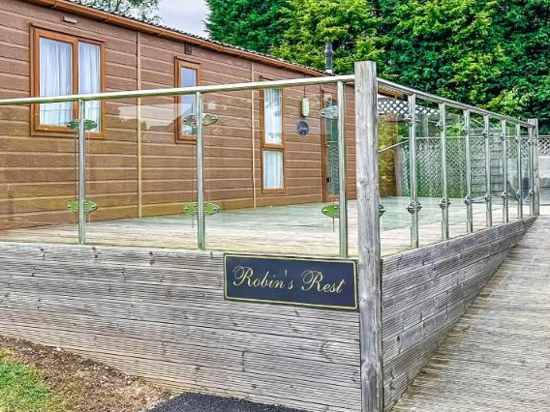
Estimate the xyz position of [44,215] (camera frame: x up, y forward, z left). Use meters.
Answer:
(-0.07, 5.20, 1.74)

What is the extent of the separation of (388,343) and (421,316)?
2.00 ft

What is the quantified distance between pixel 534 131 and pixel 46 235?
6009mm

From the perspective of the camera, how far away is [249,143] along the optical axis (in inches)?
187

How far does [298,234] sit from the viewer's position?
14.3 ft

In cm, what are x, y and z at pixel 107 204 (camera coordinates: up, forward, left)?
(1, 498, 119)

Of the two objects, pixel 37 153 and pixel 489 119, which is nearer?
pixel 37 153

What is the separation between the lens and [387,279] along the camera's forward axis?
423cm

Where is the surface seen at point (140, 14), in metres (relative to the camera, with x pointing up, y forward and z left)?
(7.30, 26.27, 5.11)

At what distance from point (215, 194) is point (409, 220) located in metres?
1.25

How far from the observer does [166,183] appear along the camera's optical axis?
4762 mm

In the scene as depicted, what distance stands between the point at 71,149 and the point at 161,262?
3.77 ft

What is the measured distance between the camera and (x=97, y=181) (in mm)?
5036

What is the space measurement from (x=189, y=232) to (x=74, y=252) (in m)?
0.92

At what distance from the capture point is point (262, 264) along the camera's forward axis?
431cm

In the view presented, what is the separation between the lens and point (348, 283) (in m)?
4.10

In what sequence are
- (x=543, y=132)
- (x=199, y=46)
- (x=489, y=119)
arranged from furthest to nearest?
1. (x=543, y=132)
2. (x=199, y=46)
3. (x=489, y=119)

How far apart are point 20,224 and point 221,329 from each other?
192 cm

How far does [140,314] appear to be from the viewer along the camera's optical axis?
470 cm

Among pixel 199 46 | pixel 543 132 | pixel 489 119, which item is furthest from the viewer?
pixel 543 132

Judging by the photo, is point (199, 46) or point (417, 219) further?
point (199, 46)

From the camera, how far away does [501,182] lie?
721 centimetres

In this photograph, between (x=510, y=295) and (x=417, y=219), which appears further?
(x=510, y=295)
